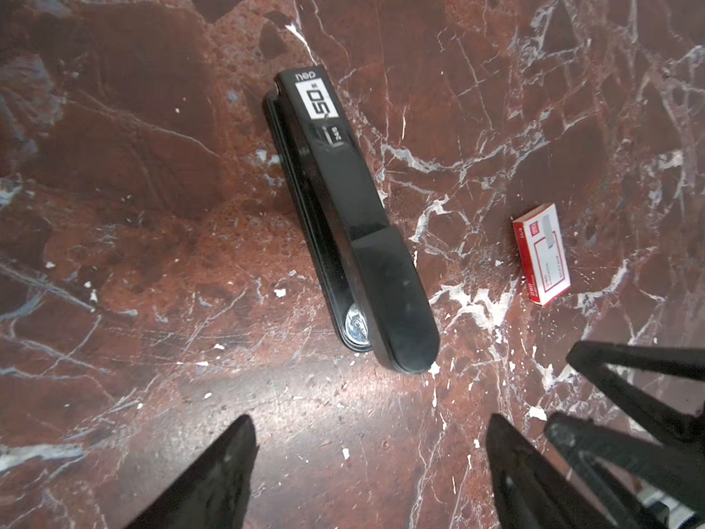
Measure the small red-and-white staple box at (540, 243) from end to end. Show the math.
Actual size ≈ 7.5 cm
Edges: (533, 210), (553, 298)
Size in pixels = √((553 - 533)² + (298 - 210)²) = 90 px
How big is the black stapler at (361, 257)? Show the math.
Actual size ≈ 13.9 cm
Edges: (295, 69), (401, 372)
Size in pixels = √((401 - 295)² + (372 - 69)²) = 321 px
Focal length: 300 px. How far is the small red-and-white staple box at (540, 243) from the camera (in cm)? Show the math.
Depth = focal length × actual size / size in pixels = 300 × 7.5 / 90 = 25.0 cm
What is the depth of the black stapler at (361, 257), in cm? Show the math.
Depth = focal length × actual size / size in pixels = 300 × 13.9 / 321 = 13.0 cm
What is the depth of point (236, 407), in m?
0.171
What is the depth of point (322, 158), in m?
0.135
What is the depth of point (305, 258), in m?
0.180
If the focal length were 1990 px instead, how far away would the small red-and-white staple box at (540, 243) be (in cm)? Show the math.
Depth = focal length × actual size / size in pixels = 1990 × 7.5 / 90 = 165.8 cm
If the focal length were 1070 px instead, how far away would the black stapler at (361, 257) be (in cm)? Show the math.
Depth = focal length × actual size / size in pixels = 1070 × 13.9 / 321 = 46.3 cm
